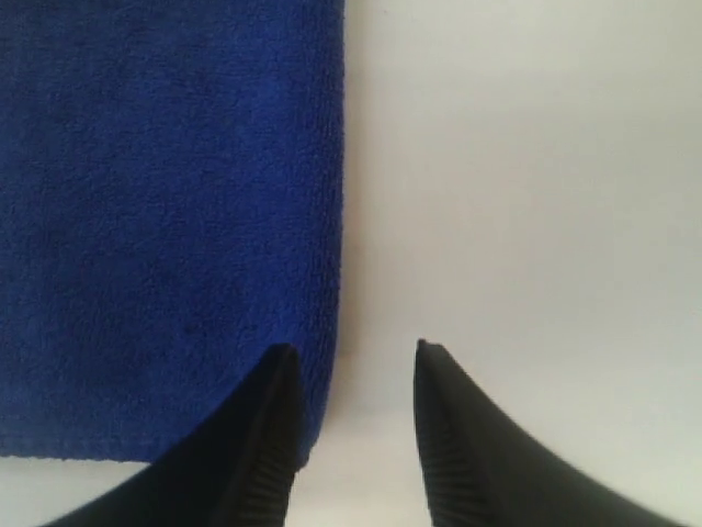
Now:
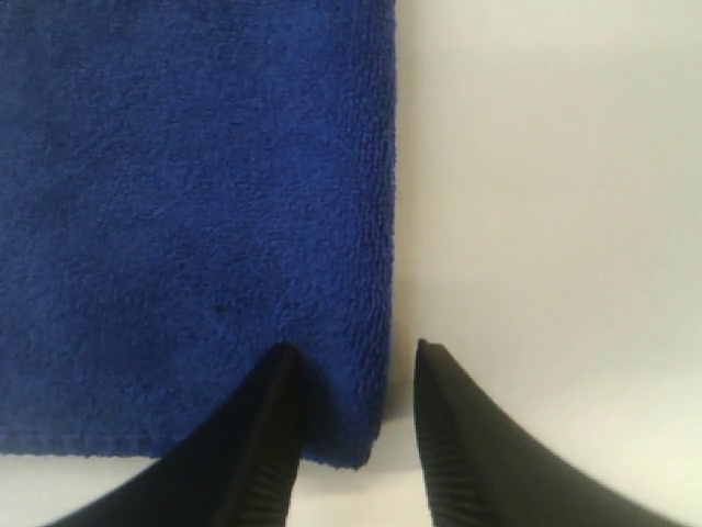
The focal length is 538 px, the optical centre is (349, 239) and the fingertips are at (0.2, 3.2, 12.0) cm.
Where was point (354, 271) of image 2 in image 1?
[305, 298]
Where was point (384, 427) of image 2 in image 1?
[321, 434]
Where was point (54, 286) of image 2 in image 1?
[44, 308]
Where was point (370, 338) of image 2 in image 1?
[317, 354]
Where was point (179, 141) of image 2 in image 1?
[158, 186]
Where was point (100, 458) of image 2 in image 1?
[76, 460]
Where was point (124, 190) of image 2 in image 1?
[109, 227]
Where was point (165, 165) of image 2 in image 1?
[144, 206]
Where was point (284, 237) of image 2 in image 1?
[246, 268]
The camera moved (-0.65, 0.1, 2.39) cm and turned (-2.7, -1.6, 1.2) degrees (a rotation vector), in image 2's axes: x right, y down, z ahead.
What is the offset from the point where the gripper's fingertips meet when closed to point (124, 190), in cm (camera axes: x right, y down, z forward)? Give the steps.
In image 1: (109, 227)
Lens distortion: small, but the point shifts too little to triangulate reliably
Depth ≈ 12.3 cm
Right of the camera = (x - centre x) · depth / focal length = (124 - 349) · 12.3 / 538 = -5.1 cm
Down from the camera = (y - centre y) · depth / focal length = (190 - 239) · 12.3 / 538 = -1.1 cm
From the fingertips = (right, down, depth) - fingertips = (-5.1, -1.1, 12.3) - (0.2, 3.2, 12.0) = (-5.3, -4.3, 0.3) cm
Between the fingers? no
